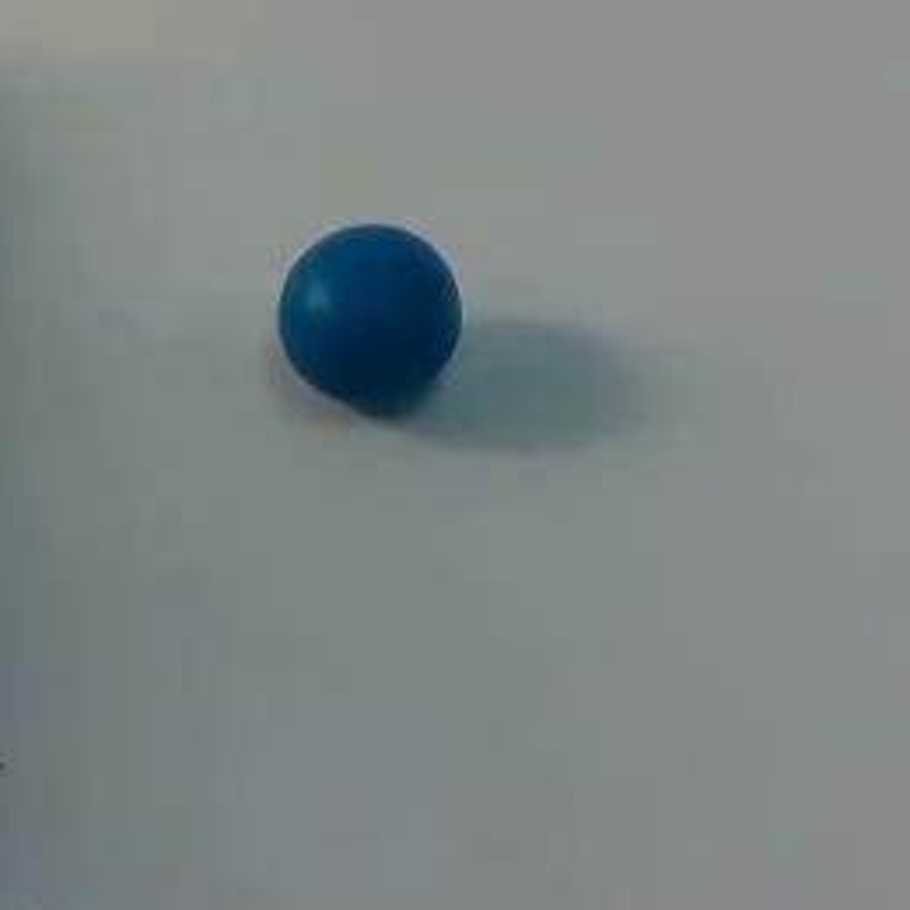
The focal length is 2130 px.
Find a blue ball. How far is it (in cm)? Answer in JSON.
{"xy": [372, 313], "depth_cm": 50.7}
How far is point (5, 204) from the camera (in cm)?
59.4
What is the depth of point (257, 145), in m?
0.61
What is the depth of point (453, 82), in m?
0.62
